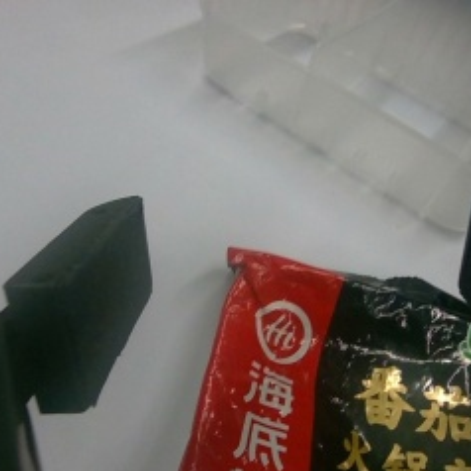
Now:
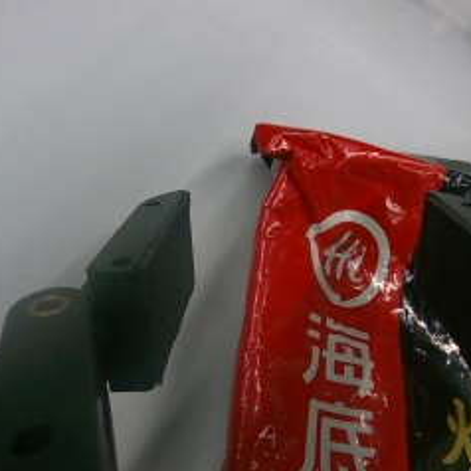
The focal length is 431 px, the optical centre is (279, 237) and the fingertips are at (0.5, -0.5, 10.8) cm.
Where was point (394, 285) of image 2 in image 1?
[314, 352]
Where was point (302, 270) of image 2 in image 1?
[250, 335]
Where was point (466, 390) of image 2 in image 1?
[361, 427]
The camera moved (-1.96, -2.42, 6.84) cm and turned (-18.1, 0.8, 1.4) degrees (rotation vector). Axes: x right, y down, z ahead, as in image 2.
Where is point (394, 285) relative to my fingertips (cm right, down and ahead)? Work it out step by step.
Same point in image 1: (314, 352)
Lens distortion: small
Corrected for the turn = (314, 352) rotated by (18.1, -0.8, -1.4) degrees = (308, 212)
Shift in x = 308 − 394 = -86 px
Pixels from centre = 308 − 279 = 29 px
Depth = (focal length × move right − pixels from centre × move ahead) ÷ shift = (431 × (-1.96) − 29 × 6.84) ÷ (-86) = (-844.76 − 198.36) ÷ (-86) = -1043.12 ÷ (-86) = 12.1 cm
Right of the camera = (x − centre x) × depth ÷ focal length = (394 − 279) × 12.1 ÷ 431 = 3.2 cm
Down from the camera = (y − centre y) × depth ÷ focal length = (285 − 237) × 12.1 ÷ 431 = 1.3 cm
Offset = (right, down, depth) − fingertips = (3.2, 1.3, 12.1) − (0.5, -0.5, 10.8) = (2.7, 1.8, 1.3) cm
Between the fingers? no
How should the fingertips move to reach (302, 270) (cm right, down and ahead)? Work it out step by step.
Same point in image 1: (250, 335)
Lens distortion: small
Corrected for the turn = (250, 335) rotated by (18.1, -0.8, -1.4) degrees = (245, 198)
Shift in y = 198 − 270 = -72 px
Pixels from centre = 198 − 237 = -39 px
Depth = (focal length × move down − pixels from centre × move ahead) ÷ shift = (431 × (-2.42) − (-39) × 6.84) ÷ (-72) = (-1043.02 − (-266.76)) ÷ (-72) = -776.26 ÷ (-72) = 10.8 cm
Right of the camera = (x − centre x) × depth ÷ focal length = (302 − 279) × 10.8 ÷ 431 = 0.6 cm
Down from the camera = (y − centre y) × depth ÷ focal length = (270 − 237) × 10.8 ÷ 431 = 0.8 cm
Offset = (right, down, depth) − fingertips = (0.6, 0.8, 10.8) − (0.5, -0.5, 10.8) = (0.1, 1.3, 0.0) cm
Between the fingers? maybe
